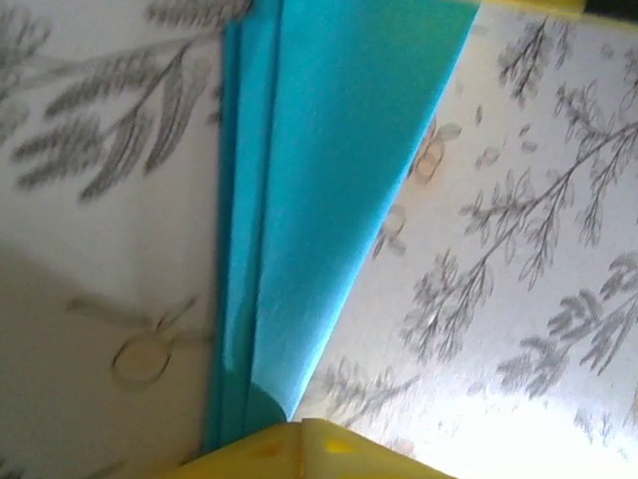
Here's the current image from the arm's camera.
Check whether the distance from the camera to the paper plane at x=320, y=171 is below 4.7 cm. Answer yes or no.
no

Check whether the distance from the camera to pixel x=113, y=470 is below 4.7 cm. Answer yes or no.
no

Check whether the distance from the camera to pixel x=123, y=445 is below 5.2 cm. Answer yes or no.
no

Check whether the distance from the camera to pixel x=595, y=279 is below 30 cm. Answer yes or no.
yes

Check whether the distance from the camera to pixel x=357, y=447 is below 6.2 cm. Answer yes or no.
no

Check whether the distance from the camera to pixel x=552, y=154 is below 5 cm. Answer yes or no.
no

